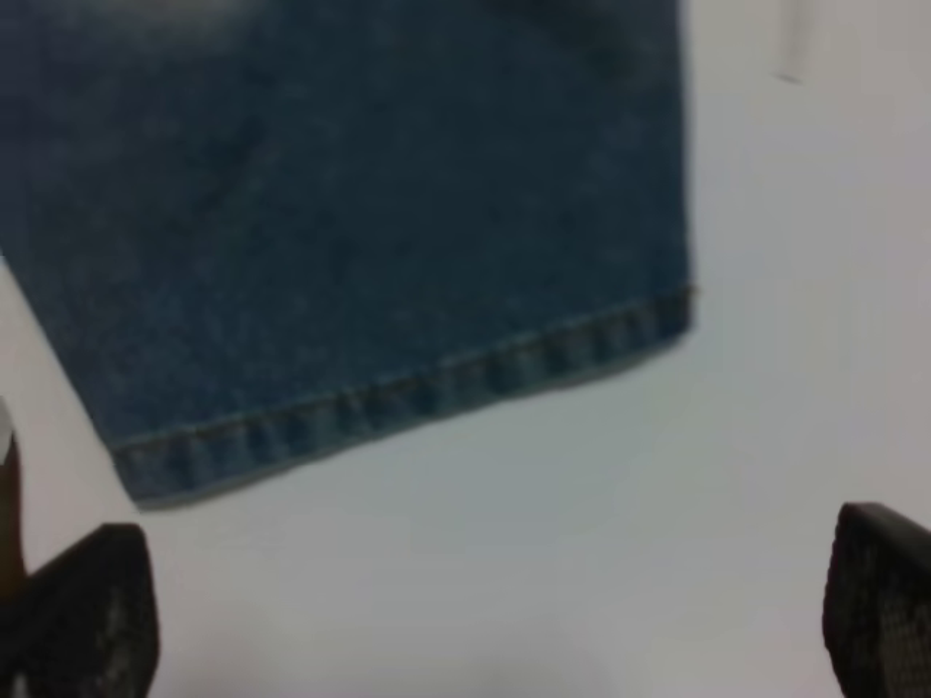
The denim hem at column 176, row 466 is located 16 cm from the end effector's fingertips.
